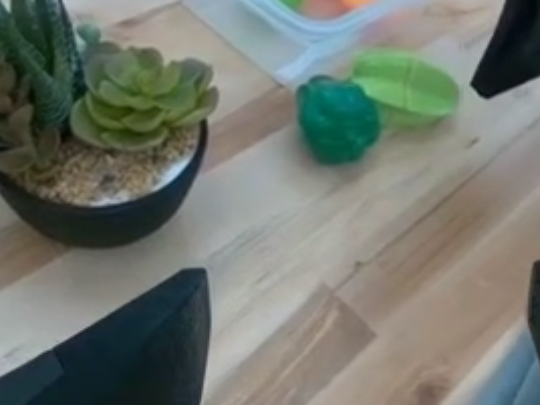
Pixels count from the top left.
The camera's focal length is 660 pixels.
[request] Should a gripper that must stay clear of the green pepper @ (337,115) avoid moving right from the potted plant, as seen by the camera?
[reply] Yes.
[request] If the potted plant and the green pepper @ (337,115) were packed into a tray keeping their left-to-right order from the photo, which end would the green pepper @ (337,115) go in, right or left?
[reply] Right.
